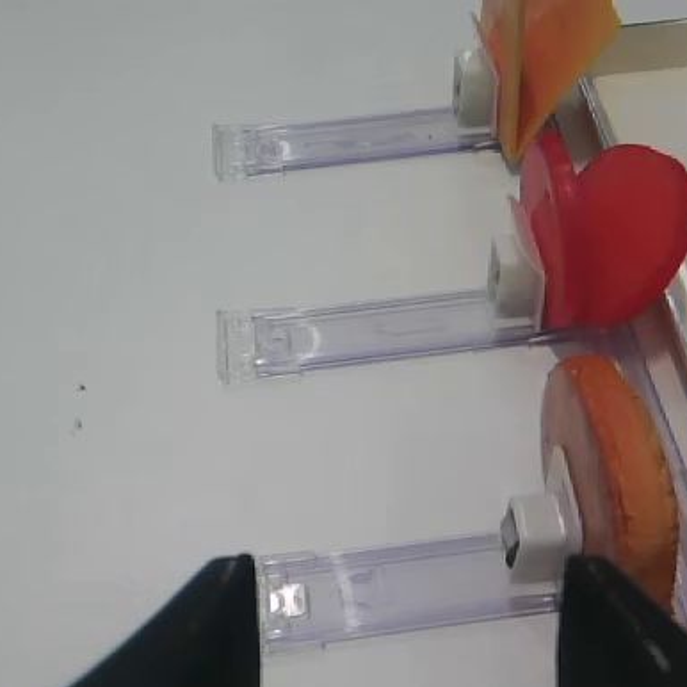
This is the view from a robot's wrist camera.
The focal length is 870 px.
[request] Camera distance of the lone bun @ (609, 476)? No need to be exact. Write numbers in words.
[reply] Ten inches
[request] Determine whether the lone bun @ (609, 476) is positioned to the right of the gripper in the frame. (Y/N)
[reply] Y
